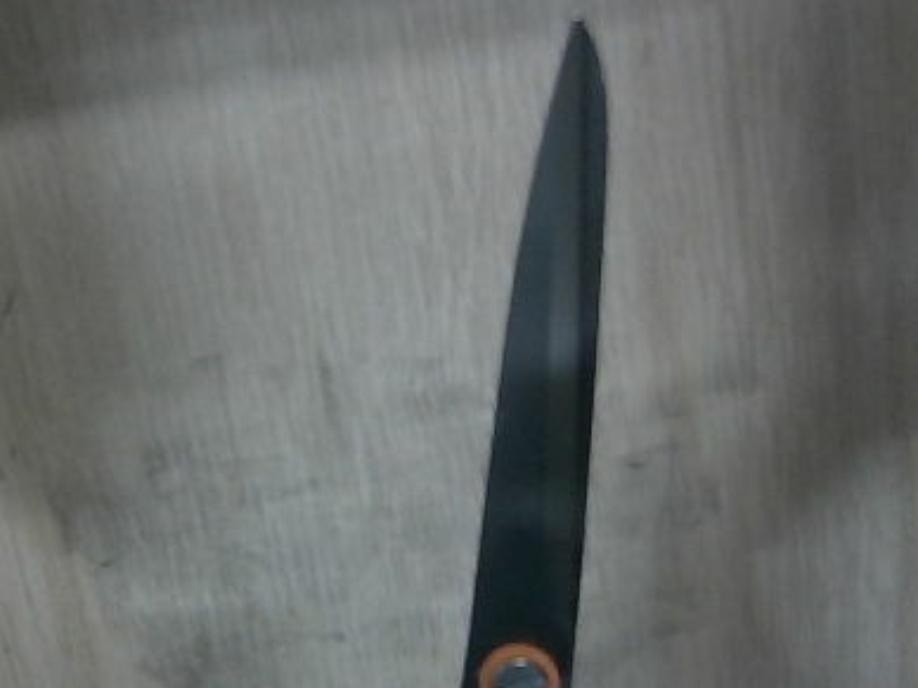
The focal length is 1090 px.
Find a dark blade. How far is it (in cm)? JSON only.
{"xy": [540, 450], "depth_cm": 14.0}
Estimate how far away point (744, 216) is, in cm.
17.7
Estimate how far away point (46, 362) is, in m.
0.183
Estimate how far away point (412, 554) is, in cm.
19.1
